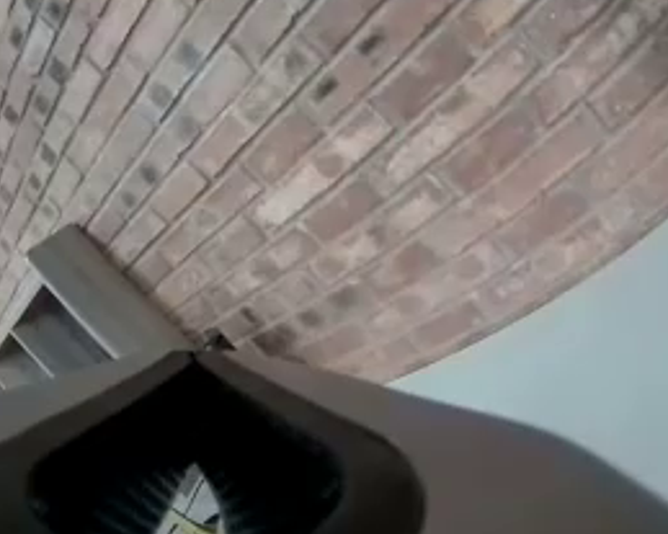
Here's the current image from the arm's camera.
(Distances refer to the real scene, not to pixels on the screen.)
The straight-line distance between the spot at pixel (305, 295) and the spot at pixel (511, 388) is 30.0 centimeters.
Of the spot at pixel (511, 388) and the spot at pixel (305, 295), nearest the camera position is the spot at pixel (511, 388).
In this image, the depth of the spot at pixel (284, 1) is roughly 37.5 centimeters.
The distance separating the spot at pixel (266, 140) and the spot at pixel (284, 1) is roughly 17.4 centimeters.
Seen from the camera, the spot at pixel (238, 21) lies at a depth of 39.2 centimeters.
